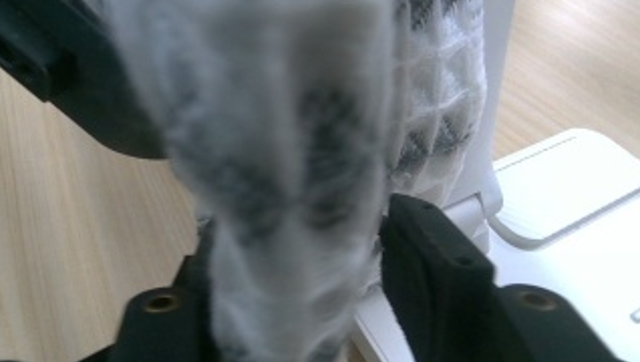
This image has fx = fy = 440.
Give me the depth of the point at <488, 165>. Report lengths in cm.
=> 15.7 cm
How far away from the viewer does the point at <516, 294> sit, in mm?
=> 70 mm
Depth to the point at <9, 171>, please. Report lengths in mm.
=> 204 mm
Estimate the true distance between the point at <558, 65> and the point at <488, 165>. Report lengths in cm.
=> 20.4 cm
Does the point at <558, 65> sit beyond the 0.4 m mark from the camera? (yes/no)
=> no
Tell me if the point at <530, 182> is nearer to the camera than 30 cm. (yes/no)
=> yes
